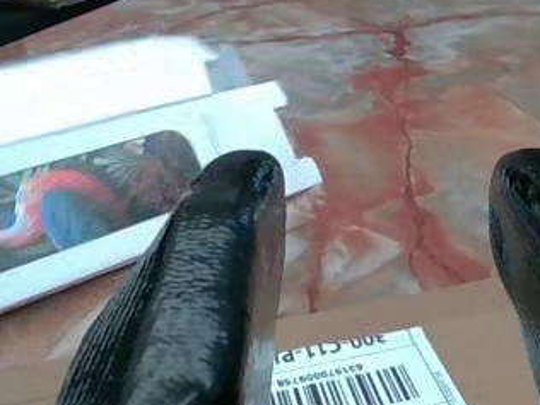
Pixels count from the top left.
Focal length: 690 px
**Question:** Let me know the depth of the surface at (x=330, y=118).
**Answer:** It's roughly 16.7 inches from the lens.

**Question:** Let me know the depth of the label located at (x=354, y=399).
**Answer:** It's roughly 8.0 inches from the lens.

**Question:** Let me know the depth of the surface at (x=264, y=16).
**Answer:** It's roughly 26.8 inches from the lens.

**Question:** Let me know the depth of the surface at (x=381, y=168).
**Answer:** It's roughly 14.1 inches from the lens.

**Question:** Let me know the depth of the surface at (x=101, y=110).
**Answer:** It's roughly 12.1 inches from the lens.

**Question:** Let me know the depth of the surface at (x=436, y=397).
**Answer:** It's roughly 8.0 inches from the lens.

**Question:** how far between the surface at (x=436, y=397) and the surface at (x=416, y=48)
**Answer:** ~15.5 inches

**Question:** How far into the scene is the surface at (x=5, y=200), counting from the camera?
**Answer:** I'd estimate 10.9 inches.

